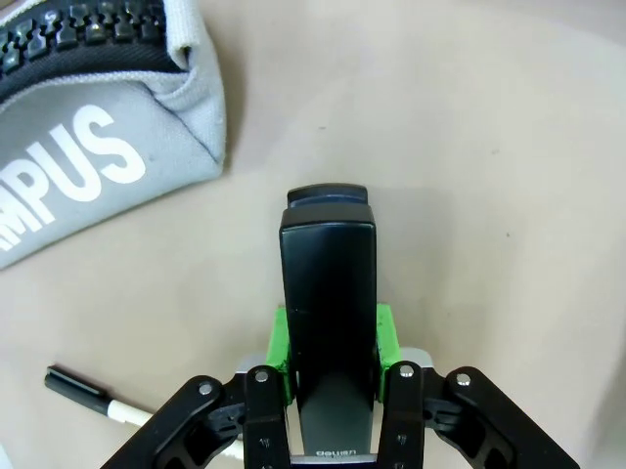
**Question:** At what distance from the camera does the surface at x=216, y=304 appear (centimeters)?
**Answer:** Approximately 15.8 cm

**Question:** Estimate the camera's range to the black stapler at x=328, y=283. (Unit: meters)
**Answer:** Approximately 0.111 m

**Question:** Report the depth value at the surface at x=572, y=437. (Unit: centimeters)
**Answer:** Approximately 16.4 cm

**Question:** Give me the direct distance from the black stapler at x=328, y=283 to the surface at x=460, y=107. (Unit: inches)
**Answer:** Approximately 3.8 in

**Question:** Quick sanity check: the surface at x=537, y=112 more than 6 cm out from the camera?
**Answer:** Yes

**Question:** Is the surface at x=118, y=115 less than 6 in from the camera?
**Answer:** Yes

